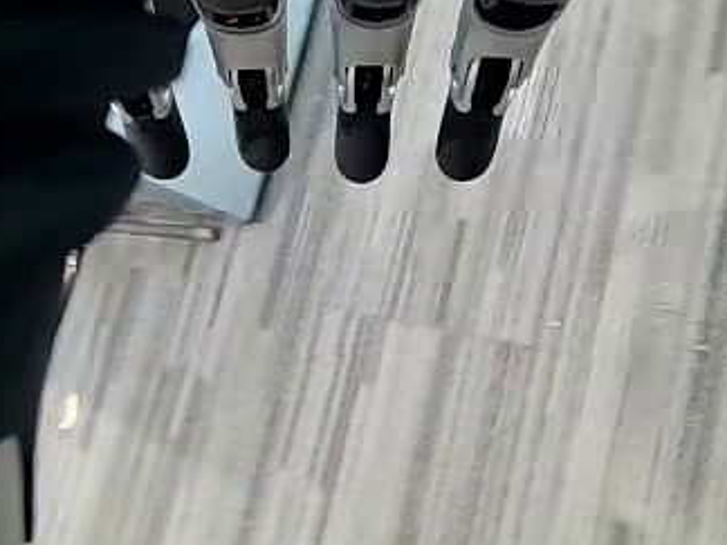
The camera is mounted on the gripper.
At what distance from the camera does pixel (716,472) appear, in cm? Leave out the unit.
57.1

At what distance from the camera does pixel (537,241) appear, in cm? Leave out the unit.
71.7

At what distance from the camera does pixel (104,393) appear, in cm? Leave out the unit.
116.6

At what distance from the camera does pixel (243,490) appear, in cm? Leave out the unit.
90.9

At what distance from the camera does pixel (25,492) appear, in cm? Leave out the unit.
7.1

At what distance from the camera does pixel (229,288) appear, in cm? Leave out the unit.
101.2

